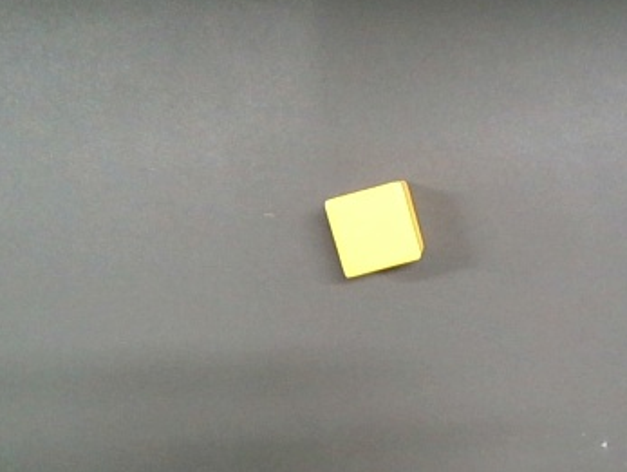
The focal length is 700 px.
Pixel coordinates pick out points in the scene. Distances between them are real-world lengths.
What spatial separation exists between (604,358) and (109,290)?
355mm

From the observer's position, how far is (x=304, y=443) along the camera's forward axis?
50.7 centimetres

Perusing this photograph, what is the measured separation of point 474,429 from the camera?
0.483m

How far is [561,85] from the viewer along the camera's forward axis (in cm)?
45.5

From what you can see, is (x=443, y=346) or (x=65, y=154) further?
(x=65, y=154)

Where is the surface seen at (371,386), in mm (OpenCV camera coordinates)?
(42, 108, 494)

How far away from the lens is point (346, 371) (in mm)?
497

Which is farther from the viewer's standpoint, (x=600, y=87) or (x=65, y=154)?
(x=65, y=154)

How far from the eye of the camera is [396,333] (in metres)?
0.488

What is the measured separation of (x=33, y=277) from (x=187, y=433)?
0.156 meters

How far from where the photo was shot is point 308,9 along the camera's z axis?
1.583ft

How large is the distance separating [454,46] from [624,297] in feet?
0.673

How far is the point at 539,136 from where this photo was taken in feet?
1.508

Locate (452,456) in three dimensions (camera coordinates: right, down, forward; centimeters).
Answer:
(10.0, 16.0, 48.7)

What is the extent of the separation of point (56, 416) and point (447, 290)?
0.304m

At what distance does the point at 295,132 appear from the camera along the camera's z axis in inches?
19.30

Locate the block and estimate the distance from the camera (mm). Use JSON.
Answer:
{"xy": [376, 228], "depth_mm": 436}
